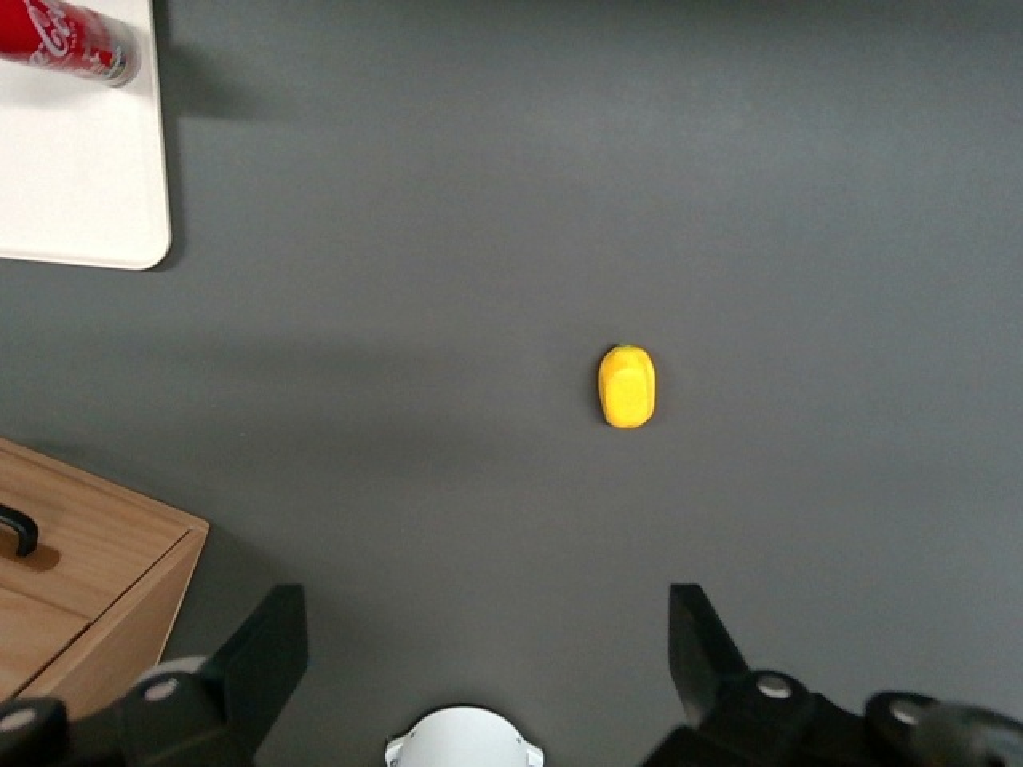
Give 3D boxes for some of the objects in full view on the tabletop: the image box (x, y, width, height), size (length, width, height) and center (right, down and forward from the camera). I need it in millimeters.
1. yellow computer mouse: [598, 345, 57, 83], [72, 47, 42], [105, -1, 568] mm

